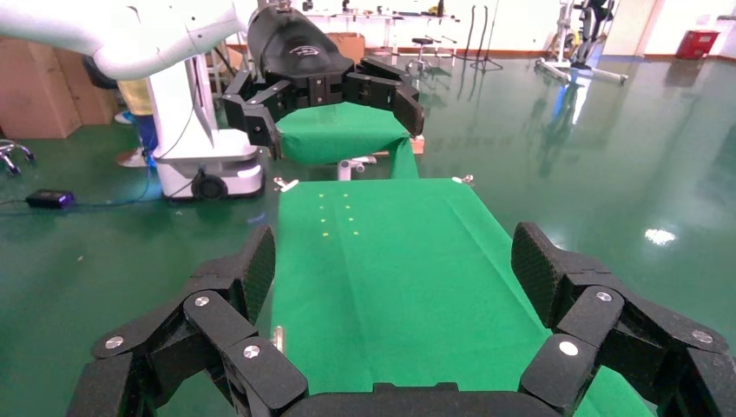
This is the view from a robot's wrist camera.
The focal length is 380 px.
Operator: What's the distance between point (82, 128) and point (642, 275)?
1. 3.57 metres 2. 6.26 metres
Robot: 1. 3.57 metres
Operator: For my depth test, please say which of point (566, 168) and point (129, 230) is the farther object.
1. point (566, 168) 2. point (129, 230)
Robot: 1. point (566, 168)
Operator: Checking: how far is point (80, 232) from my camera right now?
1. 2.71 metres 2. 1.71 metres 3. 4.32 metres
Robot: 2. 1.71 metres
Operator: What's nearer the camera in this picture, point (62, 164) or point (642, 275)?
1. point (62, 164) 2. point (642, 275)
Robot: 2. point (642, 275)
Operator: Work out whether point (82, 128) or point (358, 293) is the more distant one.
1. point (358, 293) 2. point (82, 128)
Robot: 2. point (82, 128)
Operator: How distant is point (80, 232) from point (62, 164)?
1. 0.86 metres 2. 1.31 metres
Robot: 1. 0.86 metres
